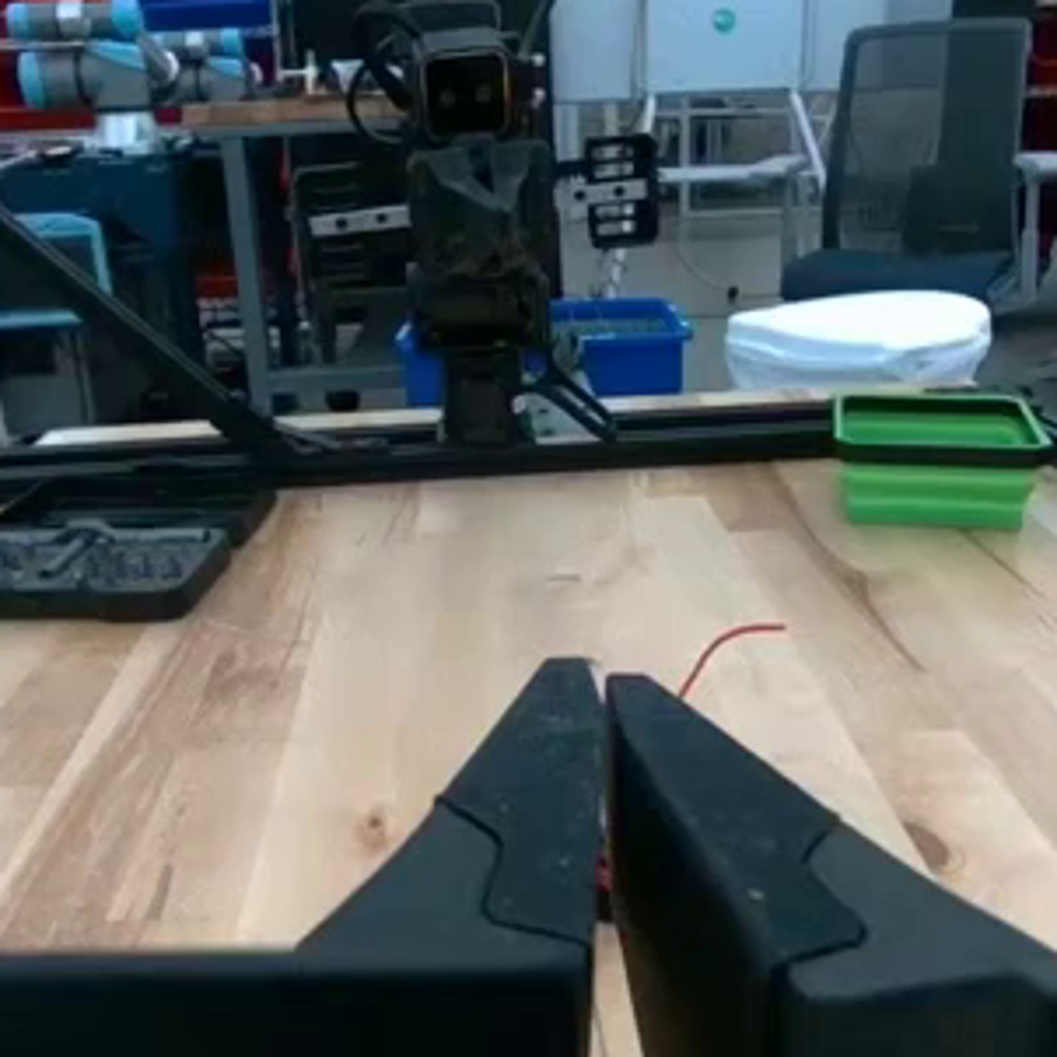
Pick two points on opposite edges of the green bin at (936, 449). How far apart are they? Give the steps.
Physical size ≈ 10.6 cm
Edges: (841, 460), (1048, 460)
Size in pixels = 1048 - 841 = 207 px
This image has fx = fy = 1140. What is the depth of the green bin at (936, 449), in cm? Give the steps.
Depth = focal length * physical size / size in pixels = 1140 * 10.6 / 207 = 58.4 cm
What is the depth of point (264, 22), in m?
3.761
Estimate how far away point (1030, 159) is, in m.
2.686
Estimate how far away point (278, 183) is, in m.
2.668
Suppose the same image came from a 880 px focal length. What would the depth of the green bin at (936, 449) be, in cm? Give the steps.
Depth = focal length * physical size / size in pixels = 880 * 10.6 / 207 = 45.1 cm
